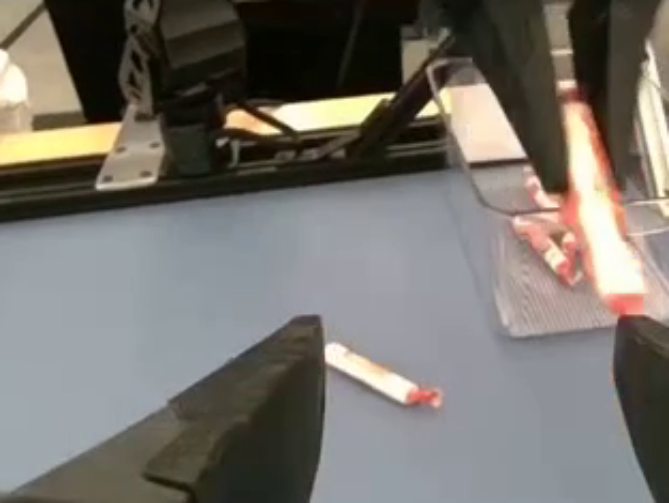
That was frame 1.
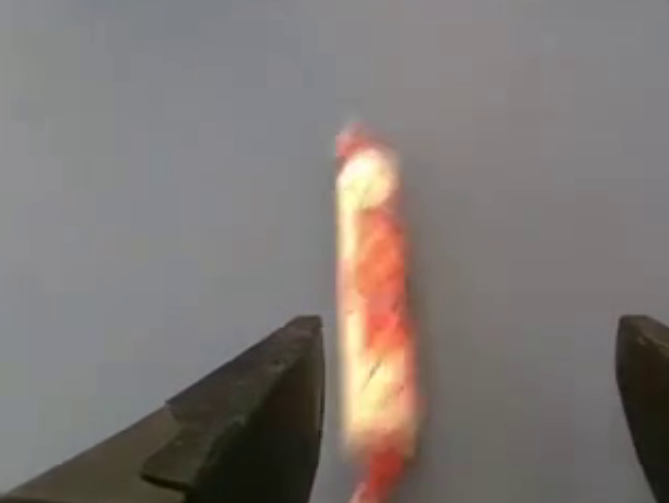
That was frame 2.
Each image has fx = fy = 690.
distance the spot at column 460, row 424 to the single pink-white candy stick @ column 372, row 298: 26 mm.
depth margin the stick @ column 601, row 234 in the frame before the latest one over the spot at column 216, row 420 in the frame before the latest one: 107 mm.
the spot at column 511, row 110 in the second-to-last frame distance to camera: 204 mm.
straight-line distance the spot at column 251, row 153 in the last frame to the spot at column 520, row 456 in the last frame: 88 mm.
